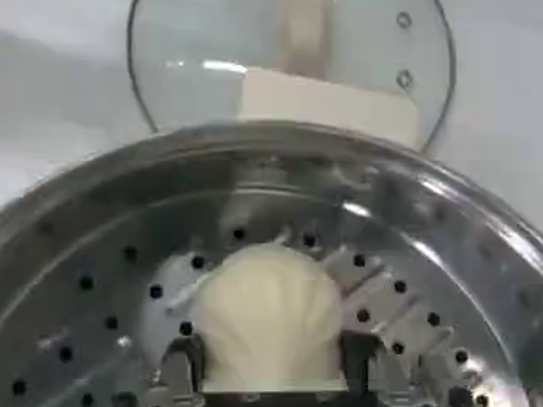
Note to self: check how much farther the spot at pixel (246, 200) is from the camera than the spot at pixel (305, 118). Approximately 3.3 cm
Note to self: check how much farther the spot at pixel (384, 45) is from the camera than the perforated tray located at (78, 352). Approximately 22.7 cm
Note to self: check how much farther the spot at pixel (489, 177) is from the camera than the spot at pixel (435, 242). Approximately 19.6 cm
What's the distance from my viewpoint to the spot at pixel (305, 218)? Approximately 25.4 cm
How far is the spot at pixel (355, 290) from where the picture was taken? Approximately 25.2 cm
